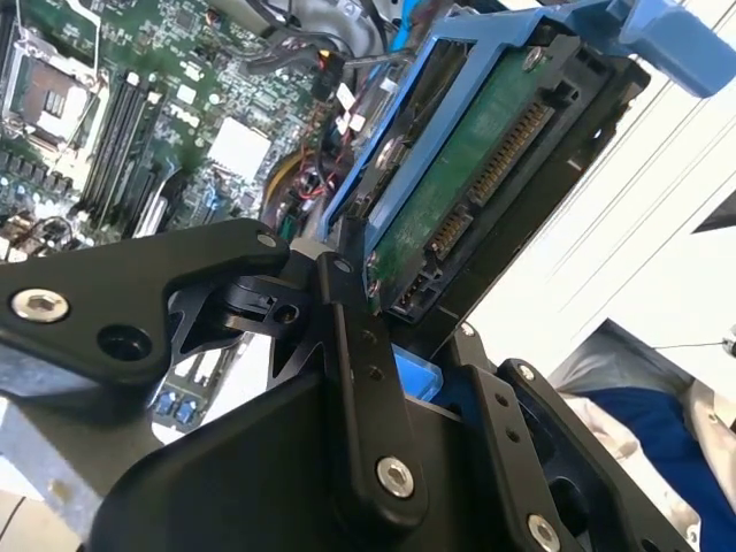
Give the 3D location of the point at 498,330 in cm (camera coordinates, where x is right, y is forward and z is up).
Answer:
(16.8, 57.8, -7.2)

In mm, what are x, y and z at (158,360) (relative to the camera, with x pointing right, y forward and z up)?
(-31, 68, -13)

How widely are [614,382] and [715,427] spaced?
0.826ft

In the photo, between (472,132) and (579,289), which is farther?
(579,289)

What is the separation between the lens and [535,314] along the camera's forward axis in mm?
574

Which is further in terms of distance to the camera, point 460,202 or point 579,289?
point 579,289

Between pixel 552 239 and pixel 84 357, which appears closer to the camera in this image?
pixel 84 357

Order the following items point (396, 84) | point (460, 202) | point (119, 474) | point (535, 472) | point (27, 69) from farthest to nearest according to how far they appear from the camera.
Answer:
point (27, 69) > point (396, 84) > point (460, 202) > point (535, 472) > point (119, 474)

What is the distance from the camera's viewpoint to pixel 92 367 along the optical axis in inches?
2.43

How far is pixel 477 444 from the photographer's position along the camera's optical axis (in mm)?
87

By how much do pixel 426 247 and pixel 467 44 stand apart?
7.5 centimetres

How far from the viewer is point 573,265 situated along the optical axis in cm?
54.0

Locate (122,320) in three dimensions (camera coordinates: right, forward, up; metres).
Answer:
(-0.038, 0.070, -0.007)

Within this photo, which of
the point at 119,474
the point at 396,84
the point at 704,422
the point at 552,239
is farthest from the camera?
the point at 704,422

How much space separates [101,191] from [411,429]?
47.7 centimetres

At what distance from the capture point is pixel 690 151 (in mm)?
470

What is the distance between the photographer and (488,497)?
3.00 inches

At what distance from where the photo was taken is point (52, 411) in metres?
0.063

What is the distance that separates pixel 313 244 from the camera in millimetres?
134

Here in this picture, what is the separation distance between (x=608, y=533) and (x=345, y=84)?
36.7 cm

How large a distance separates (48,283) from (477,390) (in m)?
0.081

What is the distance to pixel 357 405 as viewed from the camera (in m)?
0.075

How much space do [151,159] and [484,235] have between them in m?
0.422
